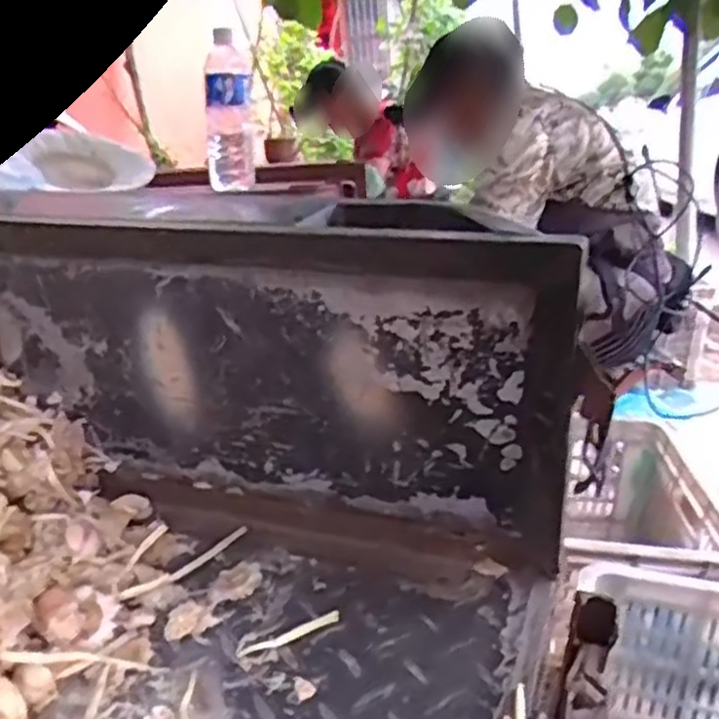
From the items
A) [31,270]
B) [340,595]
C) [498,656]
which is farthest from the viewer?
[31,270]

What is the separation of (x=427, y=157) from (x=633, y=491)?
2.660 feet

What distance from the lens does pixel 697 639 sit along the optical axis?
0.795 metres

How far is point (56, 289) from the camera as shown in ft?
1.879

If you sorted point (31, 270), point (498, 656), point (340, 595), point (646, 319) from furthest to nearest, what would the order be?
1. point (646, 319)
2. point (31, 270)
3. point (340, 595)
4. point (498, 656)

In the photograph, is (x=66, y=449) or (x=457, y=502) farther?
(x=66, y=449)

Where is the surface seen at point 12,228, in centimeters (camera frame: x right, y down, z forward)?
(-27.0, -10.2, 57.0)

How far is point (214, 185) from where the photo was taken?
1048 mm

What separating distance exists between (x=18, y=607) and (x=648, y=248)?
1.059 m

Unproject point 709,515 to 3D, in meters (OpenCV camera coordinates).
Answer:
(0.450, 0.201, 0.948)

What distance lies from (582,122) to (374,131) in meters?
1.310

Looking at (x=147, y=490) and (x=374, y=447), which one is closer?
(x=374, y=447)

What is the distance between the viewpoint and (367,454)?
529mm

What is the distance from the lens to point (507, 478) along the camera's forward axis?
50.0 centimetres

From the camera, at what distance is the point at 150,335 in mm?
552

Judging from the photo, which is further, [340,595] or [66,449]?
[66,449]

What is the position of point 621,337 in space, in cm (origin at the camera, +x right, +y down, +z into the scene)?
(42.2, -3.5, 118.8)

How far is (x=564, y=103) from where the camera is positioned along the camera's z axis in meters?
1.271

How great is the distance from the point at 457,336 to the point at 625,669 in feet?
1.869

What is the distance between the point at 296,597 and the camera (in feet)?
1.717

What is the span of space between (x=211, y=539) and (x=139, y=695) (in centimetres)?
16.5

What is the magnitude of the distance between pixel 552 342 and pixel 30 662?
370 mm

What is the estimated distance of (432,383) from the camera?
48.7 cm
